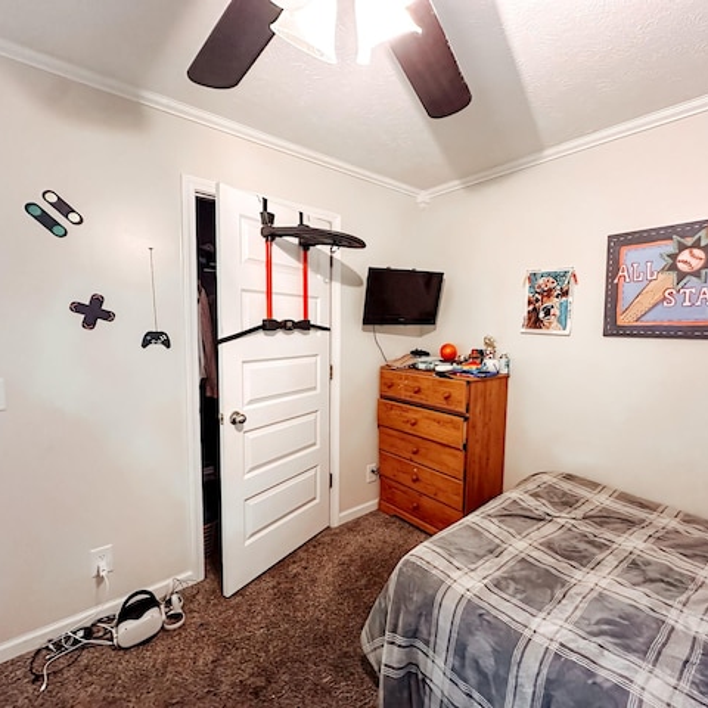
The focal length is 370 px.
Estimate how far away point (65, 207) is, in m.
1.514
